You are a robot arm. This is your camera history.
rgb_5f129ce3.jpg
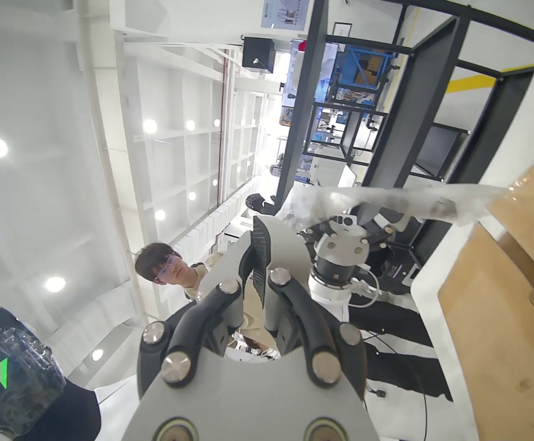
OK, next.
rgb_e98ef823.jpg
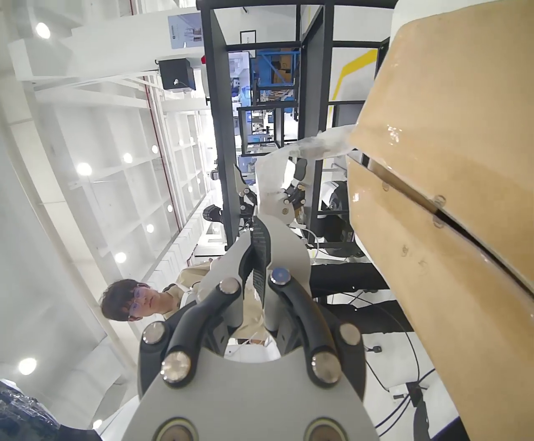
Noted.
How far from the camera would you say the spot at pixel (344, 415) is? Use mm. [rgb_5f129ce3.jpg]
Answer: 56mm
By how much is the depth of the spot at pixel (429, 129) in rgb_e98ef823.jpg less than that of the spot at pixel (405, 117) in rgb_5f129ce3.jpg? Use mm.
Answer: 490mm
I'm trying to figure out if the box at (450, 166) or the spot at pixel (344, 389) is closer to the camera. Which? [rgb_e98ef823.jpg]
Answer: The spot at pixel (344, 389)
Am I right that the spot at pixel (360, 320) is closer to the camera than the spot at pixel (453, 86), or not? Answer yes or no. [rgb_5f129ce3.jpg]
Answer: Yes
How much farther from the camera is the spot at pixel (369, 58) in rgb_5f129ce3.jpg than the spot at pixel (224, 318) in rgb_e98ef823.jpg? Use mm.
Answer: 2750mm
